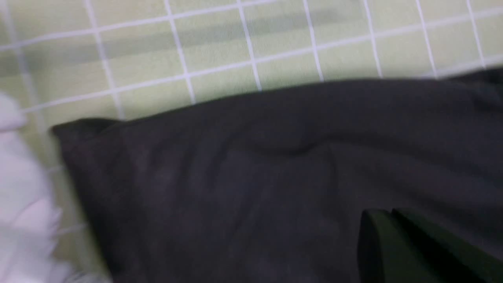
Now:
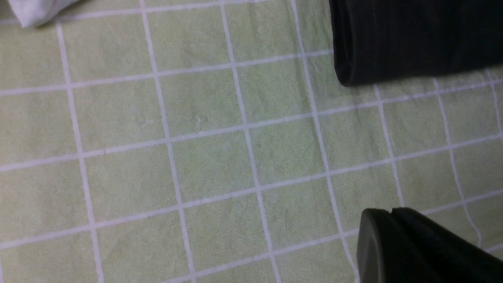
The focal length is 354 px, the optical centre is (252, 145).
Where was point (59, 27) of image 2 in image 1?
out of view
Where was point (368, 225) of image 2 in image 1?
on the gripper
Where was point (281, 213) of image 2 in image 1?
out of view
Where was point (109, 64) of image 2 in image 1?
out of view
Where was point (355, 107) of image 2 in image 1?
out of view
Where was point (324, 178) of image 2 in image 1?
out of view
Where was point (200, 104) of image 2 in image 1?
out of view
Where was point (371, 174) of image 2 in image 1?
out of view
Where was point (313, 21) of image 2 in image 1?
out of view
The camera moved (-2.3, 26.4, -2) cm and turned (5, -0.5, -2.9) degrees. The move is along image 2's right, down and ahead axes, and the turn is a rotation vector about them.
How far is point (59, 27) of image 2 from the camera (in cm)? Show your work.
Match in image 1: out of view, so can't triangulate
Depth by eye ≈ 20.1 cm
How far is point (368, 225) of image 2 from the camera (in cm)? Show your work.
Match in image 1: it moves with the camera, so can't triangulate
Depth by eye ≈ 10.8 cm
